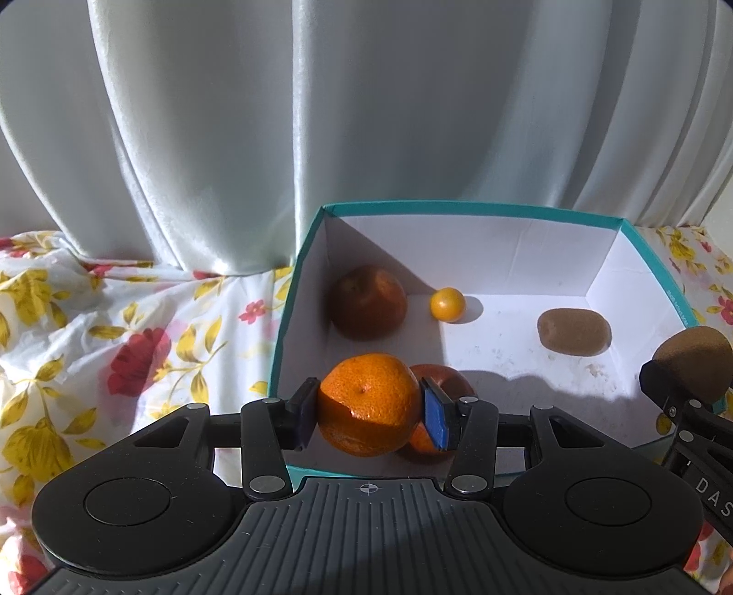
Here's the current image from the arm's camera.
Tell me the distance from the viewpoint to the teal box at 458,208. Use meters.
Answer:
Depth: 0.267 m.
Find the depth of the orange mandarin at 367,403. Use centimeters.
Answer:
Its depth is about 12.0 cm.
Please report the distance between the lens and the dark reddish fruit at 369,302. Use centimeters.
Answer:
27.8 cm from the camera.
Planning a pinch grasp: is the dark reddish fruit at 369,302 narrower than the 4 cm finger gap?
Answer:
No.
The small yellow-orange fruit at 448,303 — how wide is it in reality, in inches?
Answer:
My estimate is 1.3 in.
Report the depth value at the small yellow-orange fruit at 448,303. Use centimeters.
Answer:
Its depth is about 30.1 cm.
